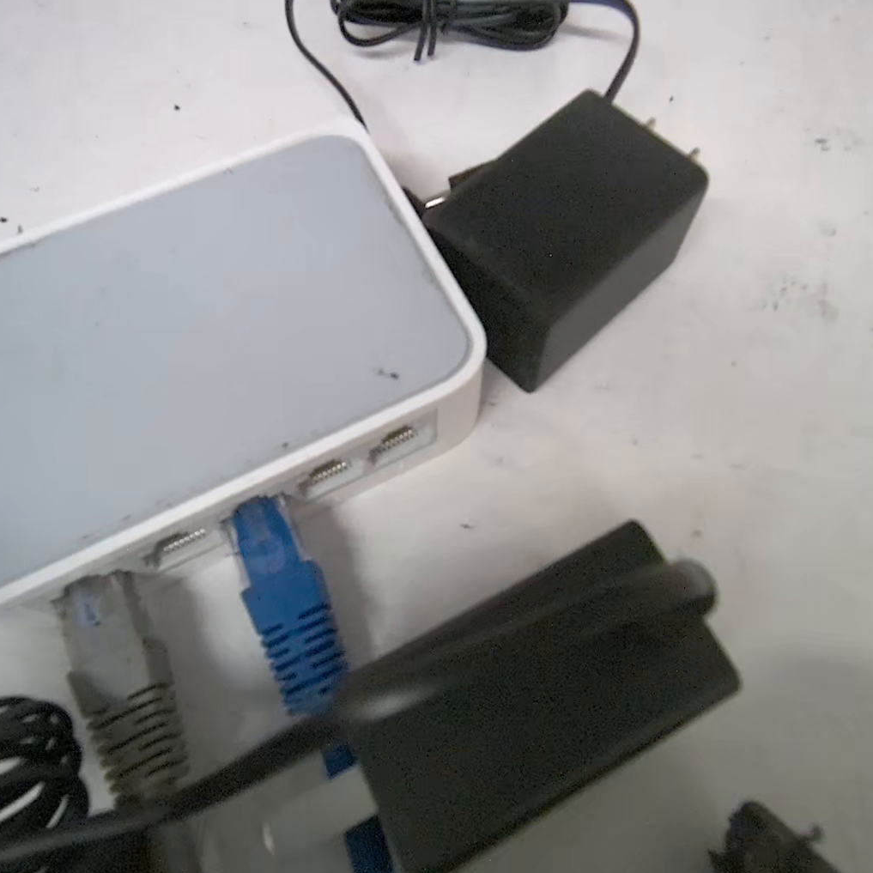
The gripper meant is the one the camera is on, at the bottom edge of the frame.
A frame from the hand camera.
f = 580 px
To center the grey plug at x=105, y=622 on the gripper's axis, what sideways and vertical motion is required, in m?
The alignment correction needed for the grey plug at x=105, y=622 in the gripper's own frame is 0.055 metres to the left and 0.027 metres up.
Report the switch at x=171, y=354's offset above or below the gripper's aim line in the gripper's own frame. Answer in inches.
In the gripper frame, the vertical correction needed to align with the switch at x=171, y=354 is 2.5 inches up.
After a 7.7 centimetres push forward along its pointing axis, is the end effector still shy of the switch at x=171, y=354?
No
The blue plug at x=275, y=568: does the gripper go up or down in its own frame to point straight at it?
In the gripper's frame, the vertical direction toward the blue plug at x=275, y=568 is up.
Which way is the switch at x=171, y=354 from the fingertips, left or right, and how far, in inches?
Roughly 1.9 inches to the left.
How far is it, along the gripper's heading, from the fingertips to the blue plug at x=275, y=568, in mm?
23 millimetres from the fingertips.
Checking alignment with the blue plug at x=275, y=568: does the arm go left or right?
For the blue plug at x=275, y=568, it's left.
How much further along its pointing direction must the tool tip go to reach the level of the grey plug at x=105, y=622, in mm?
About 18 millimetres, forward only.
